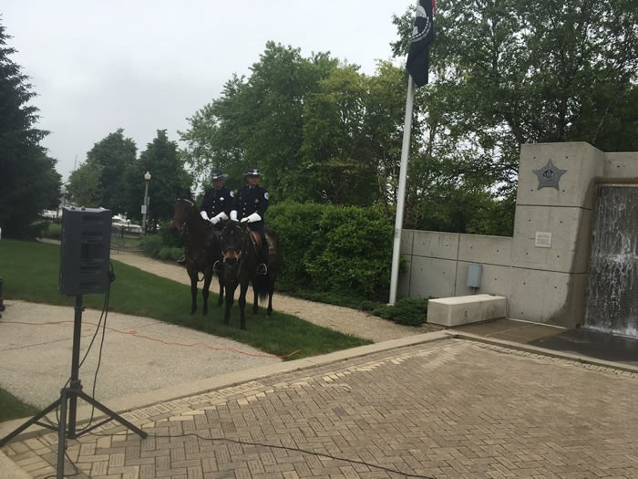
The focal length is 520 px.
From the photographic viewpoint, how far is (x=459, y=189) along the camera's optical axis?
1866 cm

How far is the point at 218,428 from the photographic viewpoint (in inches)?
185

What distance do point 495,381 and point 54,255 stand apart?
59.9ft

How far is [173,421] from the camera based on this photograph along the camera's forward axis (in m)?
4.81

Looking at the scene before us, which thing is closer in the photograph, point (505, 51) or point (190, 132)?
point (505, 51)

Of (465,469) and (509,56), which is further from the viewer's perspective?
(509,56)

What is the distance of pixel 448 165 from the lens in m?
17.9

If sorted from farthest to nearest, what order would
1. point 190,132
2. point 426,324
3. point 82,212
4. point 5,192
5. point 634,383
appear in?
point 190,132 > point 5,192 > point 426,324 > point 634,383 > point 82,212

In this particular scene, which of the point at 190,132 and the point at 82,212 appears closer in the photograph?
the point at 82,212

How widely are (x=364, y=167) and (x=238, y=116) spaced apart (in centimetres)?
1228

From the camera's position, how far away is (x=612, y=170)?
1150 cm

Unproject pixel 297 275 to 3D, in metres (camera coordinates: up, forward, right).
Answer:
(-1.05, 15.09, -0.62)

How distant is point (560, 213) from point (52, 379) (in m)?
10.1

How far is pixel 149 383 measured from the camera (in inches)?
234

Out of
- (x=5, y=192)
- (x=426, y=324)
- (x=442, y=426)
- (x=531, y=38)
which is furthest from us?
(x=5, y=192)

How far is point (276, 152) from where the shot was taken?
2775cm

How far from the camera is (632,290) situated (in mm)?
10688

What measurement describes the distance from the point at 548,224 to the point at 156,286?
9.60 metres

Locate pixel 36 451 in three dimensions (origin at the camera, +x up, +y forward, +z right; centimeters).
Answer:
(-164, 405, -220)

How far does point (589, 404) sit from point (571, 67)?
12.8m

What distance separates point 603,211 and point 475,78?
7.40 m

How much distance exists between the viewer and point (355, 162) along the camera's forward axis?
76.8 ft

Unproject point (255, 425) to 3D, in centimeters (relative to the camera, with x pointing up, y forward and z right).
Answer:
(-171, 480, -58)
